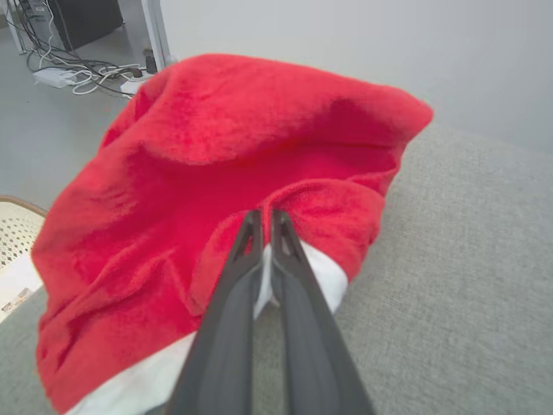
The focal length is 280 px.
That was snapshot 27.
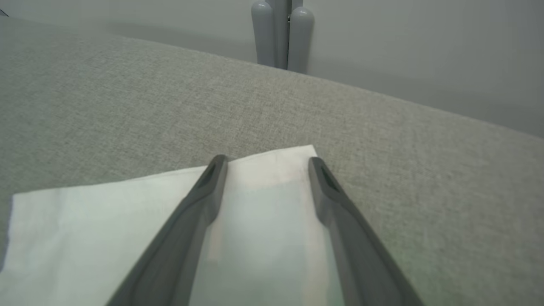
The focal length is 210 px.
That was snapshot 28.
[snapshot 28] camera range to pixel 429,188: 107 millimetres
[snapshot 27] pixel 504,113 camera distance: 465 millimetres
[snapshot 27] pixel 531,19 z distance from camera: 373 millimetres
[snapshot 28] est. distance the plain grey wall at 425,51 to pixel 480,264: 291 millimetres
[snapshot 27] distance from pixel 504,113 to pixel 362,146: 511 millimetres
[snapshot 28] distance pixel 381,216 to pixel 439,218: 30 millimetres
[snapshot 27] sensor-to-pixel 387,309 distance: 143 millimetres
